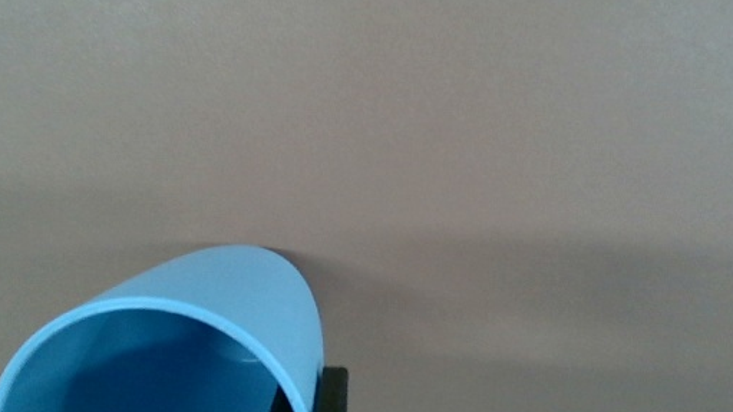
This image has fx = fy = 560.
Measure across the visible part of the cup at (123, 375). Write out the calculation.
True size ≈ 7.1 cm
Edge pixels: (9, 362), (314, 397)
Size in the image = √((314 - 9)² + (397 - 362)²) = 307 px
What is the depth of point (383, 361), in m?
0.228
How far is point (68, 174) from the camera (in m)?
0.222
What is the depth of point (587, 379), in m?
0.227
